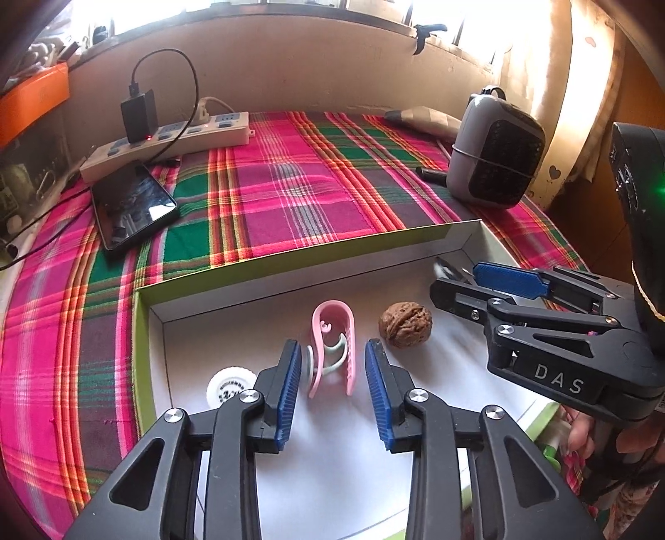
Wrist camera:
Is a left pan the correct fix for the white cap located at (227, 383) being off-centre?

Yes.

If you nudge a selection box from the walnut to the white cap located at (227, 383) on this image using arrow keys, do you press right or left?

Left.

